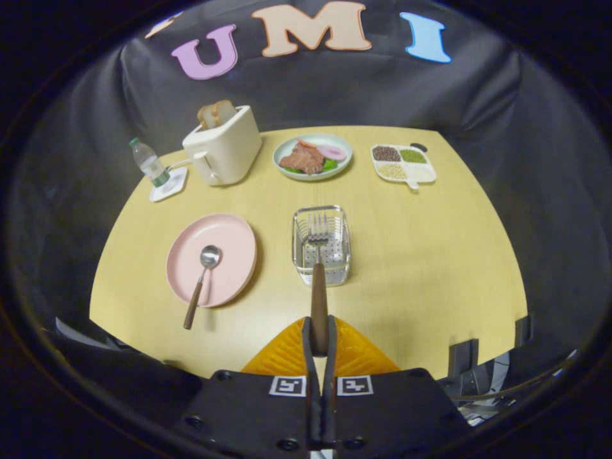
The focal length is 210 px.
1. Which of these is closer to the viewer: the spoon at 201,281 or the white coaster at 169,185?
the spoon
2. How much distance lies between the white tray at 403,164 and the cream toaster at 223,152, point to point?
427 mm
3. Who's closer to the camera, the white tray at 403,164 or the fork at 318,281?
the fork
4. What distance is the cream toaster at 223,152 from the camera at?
413 mm
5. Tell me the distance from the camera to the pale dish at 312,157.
456 mm
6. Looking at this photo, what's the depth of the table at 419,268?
317 mm
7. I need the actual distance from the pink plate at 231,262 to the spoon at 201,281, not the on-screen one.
72 mm
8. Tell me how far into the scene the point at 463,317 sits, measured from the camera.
246 mm
